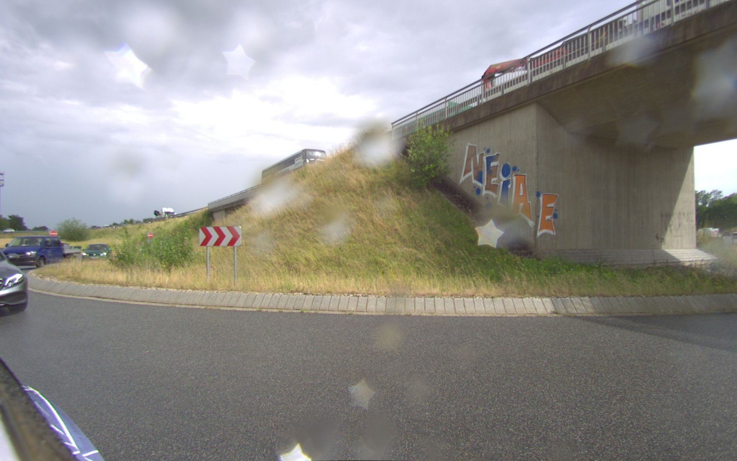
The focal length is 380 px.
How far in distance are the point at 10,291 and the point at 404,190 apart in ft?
38.5

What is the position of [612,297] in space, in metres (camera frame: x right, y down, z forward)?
(4.59, 1.21, 7.03)

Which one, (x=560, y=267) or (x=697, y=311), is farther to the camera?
(x=560, y=267)

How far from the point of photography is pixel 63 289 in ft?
33.5

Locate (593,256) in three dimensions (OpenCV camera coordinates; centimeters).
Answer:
(834, 97, 1386)

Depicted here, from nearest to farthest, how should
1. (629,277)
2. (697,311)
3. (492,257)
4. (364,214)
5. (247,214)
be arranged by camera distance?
(697,311), (629,277), (492,257), (364,214), (247,214)

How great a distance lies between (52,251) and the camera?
75.7 feet

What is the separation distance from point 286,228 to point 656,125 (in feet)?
45.2

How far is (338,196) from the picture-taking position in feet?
50.4

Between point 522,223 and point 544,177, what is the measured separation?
170 cm

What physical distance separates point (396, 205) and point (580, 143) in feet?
24.1

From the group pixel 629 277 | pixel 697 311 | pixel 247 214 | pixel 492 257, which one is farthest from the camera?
pixel 247 214

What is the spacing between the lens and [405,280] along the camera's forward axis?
8.76 meters

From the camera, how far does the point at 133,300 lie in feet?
28.2

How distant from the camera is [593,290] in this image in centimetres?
770

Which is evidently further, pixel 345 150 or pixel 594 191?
pixel 345 150

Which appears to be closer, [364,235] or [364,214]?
[364,235]

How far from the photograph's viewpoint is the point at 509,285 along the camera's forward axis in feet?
26.7

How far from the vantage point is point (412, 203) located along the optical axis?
1413cm

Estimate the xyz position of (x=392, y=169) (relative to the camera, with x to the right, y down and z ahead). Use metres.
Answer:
(1.30, -2.52, 16.58)

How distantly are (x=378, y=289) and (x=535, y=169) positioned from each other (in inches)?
326

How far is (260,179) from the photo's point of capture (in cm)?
4877

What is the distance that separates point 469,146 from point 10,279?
48.9 feet
